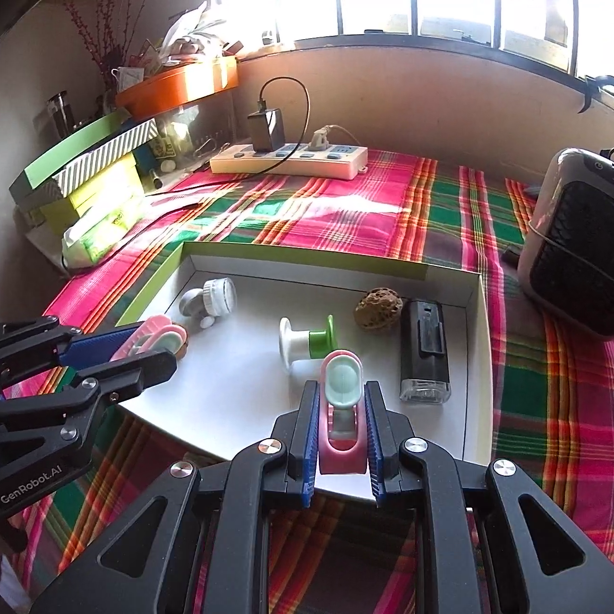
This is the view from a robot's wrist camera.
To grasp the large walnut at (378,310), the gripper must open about 31mm.
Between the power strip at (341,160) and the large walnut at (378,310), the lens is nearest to the large walnut.
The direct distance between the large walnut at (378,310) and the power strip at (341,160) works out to 255mm.
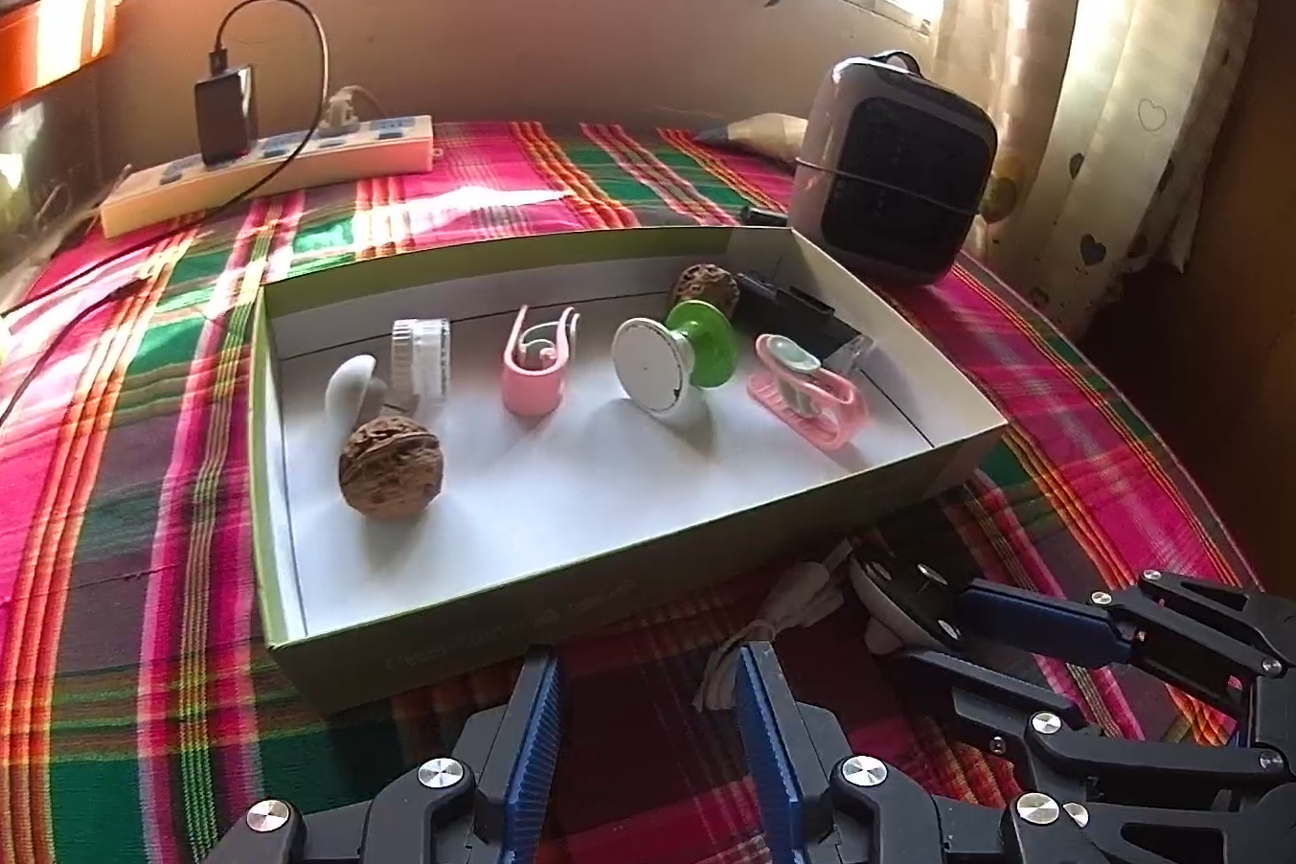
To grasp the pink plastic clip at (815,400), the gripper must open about 26mm.
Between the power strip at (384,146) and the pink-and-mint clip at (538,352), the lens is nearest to the pink-and-mint clip.
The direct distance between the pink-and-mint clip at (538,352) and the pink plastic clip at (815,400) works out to 99mm.
